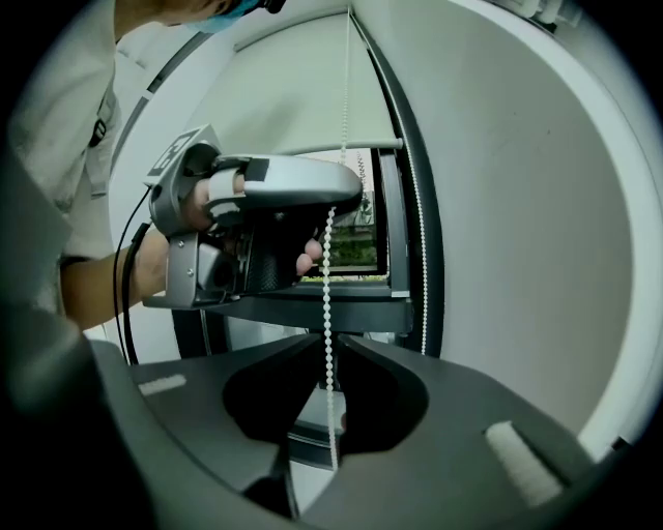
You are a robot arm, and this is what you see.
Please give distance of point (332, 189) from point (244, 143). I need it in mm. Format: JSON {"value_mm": 396}
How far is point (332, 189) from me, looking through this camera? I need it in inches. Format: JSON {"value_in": 3.6}
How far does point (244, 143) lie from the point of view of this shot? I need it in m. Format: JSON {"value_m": 0.306}
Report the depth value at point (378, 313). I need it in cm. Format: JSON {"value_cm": 27.9}
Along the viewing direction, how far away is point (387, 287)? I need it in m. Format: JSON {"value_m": 0.279}
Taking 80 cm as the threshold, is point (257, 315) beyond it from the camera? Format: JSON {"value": false}
